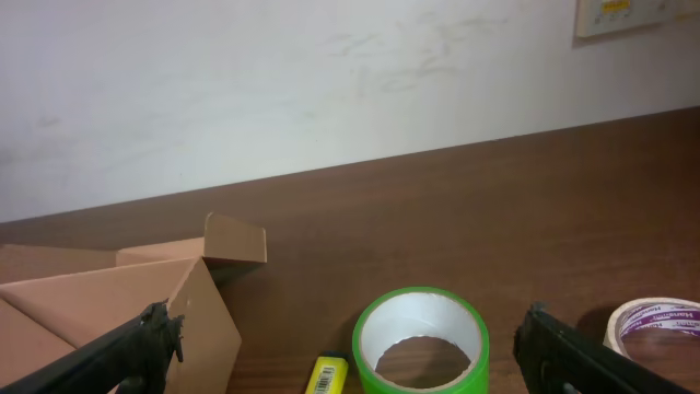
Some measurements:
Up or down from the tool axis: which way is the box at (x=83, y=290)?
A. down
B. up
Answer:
A
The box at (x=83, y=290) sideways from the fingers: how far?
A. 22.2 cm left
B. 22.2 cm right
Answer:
A
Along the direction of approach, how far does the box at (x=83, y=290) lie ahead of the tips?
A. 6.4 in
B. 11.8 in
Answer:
A
